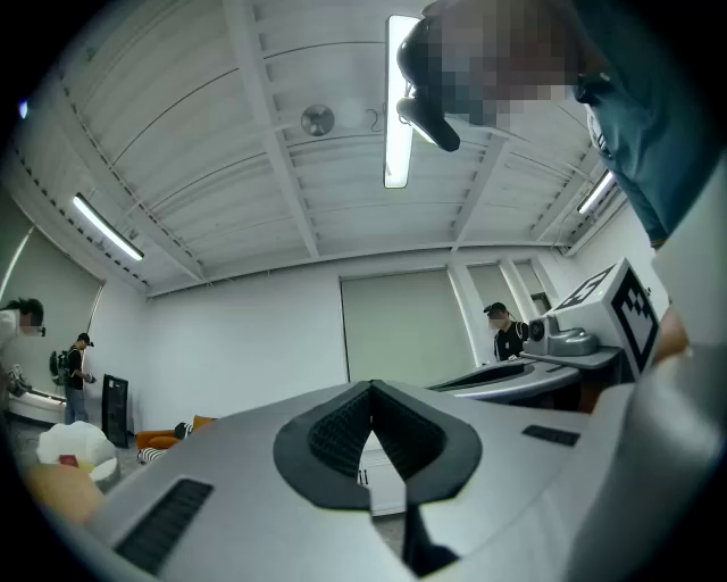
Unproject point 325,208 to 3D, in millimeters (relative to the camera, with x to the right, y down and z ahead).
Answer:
(-370, -782, 1480)

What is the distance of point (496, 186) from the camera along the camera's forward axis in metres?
1.366

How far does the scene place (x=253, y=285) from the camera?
1.867m

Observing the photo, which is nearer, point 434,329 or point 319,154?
point 319,154

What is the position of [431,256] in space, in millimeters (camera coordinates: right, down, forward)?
(798, -439, 1978)

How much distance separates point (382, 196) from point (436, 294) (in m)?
1.237

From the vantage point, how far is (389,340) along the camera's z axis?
1713 millimetres

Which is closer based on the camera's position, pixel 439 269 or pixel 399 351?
pixel 399 351

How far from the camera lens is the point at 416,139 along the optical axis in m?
0.999

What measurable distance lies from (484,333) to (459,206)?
4.528 ft

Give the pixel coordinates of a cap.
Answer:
(498, 308)

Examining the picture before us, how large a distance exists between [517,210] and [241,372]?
370.7 centimetres

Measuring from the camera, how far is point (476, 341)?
5.071 feet

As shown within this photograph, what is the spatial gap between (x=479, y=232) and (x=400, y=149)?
1.721 metres

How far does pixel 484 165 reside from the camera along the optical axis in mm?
1104

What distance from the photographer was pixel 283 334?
1.593 metres

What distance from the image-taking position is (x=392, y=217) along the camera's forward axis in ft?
5.512

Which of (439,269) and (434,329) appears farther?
(439,269)
